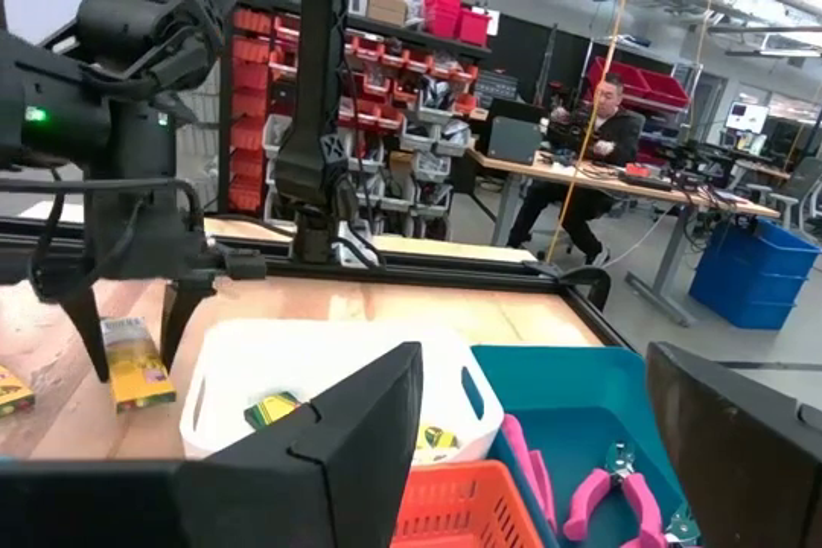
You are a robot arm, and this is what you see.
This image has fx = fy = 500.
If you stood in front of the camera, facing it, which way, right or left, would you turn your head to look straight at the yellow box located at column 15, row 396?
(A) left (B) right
B
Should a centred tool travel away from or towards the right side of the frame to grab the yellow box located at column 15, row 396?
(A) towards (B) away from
B
